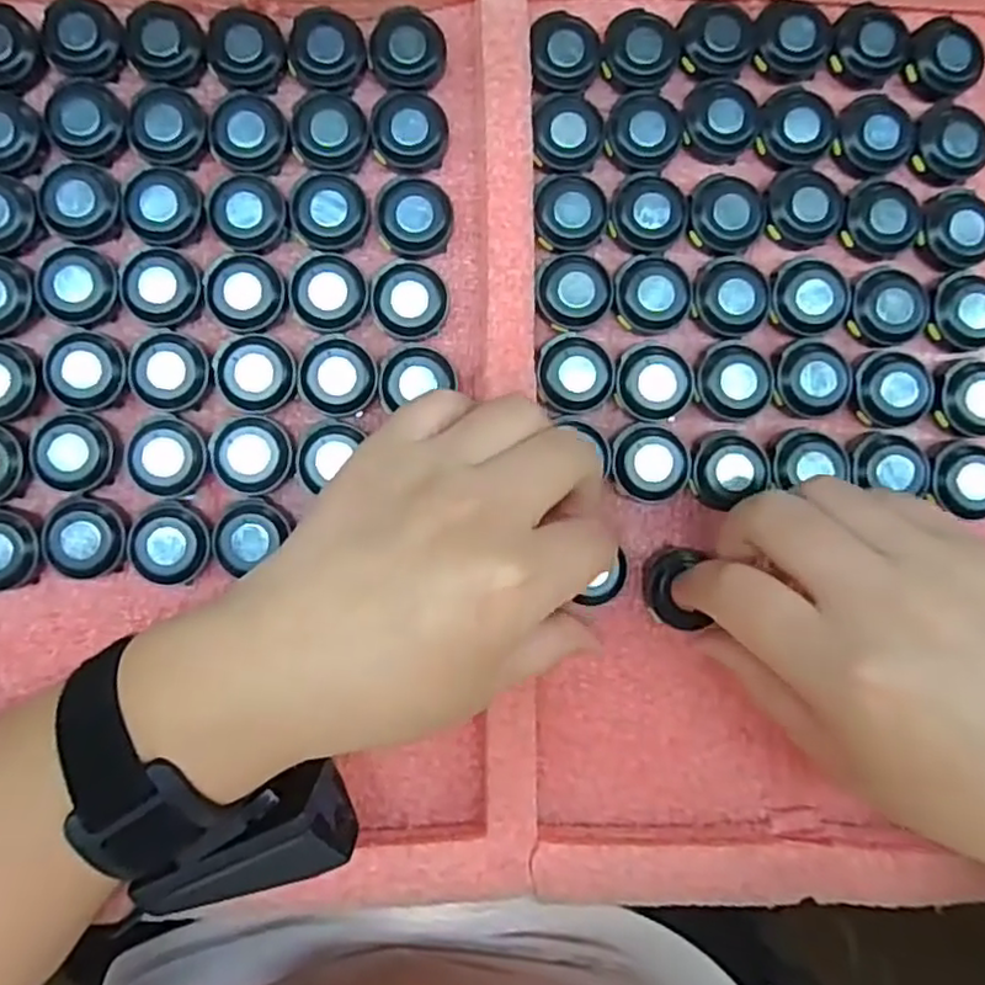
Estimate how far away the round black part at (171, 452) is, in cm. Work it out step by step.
Edges: (126, 459), (206, 459)
Physical size ≈ 3.0 cm
Apparent size = 206 - 126 = 80 px
Focal length ≈ 760 px
Depth = focal length · physical size / apparent size = 760 · 3.0 / 80 = 28.5 cm
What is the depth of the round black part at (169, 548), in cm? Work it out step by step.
Edges: (171, 502), (171, 585)
Physical size ≈ 3.1 cm
Apparent size = 585 - 502 = 83 px
Depth = focal length · physical size / apparent size = 760 · 3.1 / 83 = 28.4 cm
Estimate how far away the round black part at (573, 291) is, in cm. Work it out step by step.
Edges: (535, 291), (611, 291)
Physical size ≈ 2.9 cm
Apparent size = 611 - 535 = 76 px
Depth = focal length · physical size / apparent size = 760 · 2.9 / 76 = 29.0 cm
